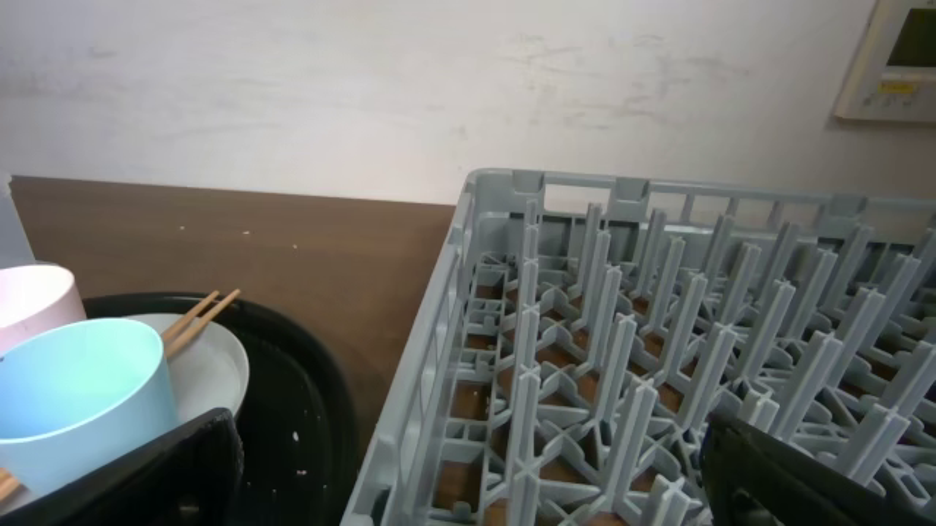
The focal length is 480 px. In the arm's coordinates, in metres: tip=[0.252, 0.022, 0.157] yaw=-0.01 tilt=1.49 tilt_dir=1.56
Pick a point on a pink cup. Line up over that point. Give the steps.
Pink cup: pixel (40, 300)
Where the gripper would land: below the picture
Offset right in the picture ~ -0.251 m
Offset up in the picture ~ 0.167 m
Picture right, in the arm's axes = (cos(yaw), sin(yaw)) = (cos(-0.01), sin(-0.01)) = (1.000, -0.010)
Picture up, in the arm's axes = (-sin(yaw), cos(yaw)) = (0.010, 1.000)
Move = offset right * picture right + offset up * picture up = -0.251 * (1.000, -0.010) + 0.167 * (0.010, 1.000) = (-0.249, 0.170) m
Target = tip + move = (0.252, 0.022) + (-0.249, 0.170) = (0.003, 0.192) m
Length of the move = sqrt((-0.249)**2 + 0.170**2) = 0.301 m
Lined up to begin with (within 0.02 m)? 0.301 >= 0.02, so no
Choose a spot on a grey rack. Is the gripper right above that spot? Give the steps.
Grey rack: pixel (550, 345)
Where the gripper would land: below the picture
Offset right in the picture ~ 0.069 m
Offset up in the picture ~ 0.223 m
Picture right, in the arm's axes = (cos(yaw), sin(yaw)) = (cos(-0.01), sin(-0.01)) = (1.000, -0.010)
Picture up, in the arm's axes = (-sin(yaw), cos(yaw)) = (0.010, 1.000)
Move = offset right * picture right + offset up * picture up = 0.069 * (1.000, -0.010) + 0.223 * (0.010, 1.000) = (0.071, 0.222) m
Target = tip + move = (0.252, 0.022) + (0.071, 0.222) = (0.323, 0.244) m
Length of the move = sqrt(0.071**2 + 0.222**2) = 0.233 m
Lined up (within 0.02 m)? 0.233 >= 0.02, so no
